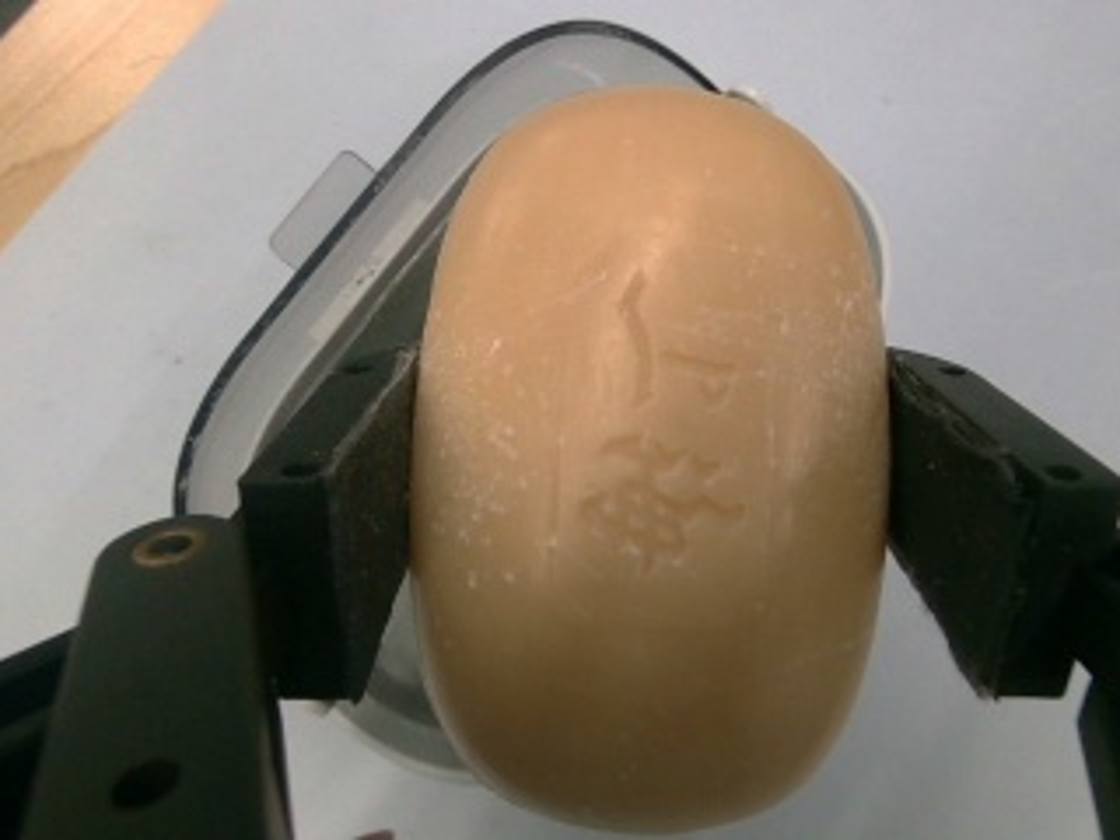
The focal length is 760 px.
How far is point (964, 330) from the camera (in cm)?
17.7
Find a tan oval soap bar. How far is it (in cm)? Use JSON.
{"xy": [652, 414], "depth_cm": 7.6}
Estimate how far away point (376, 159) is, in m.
0.19
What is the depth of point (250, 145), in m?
0.19
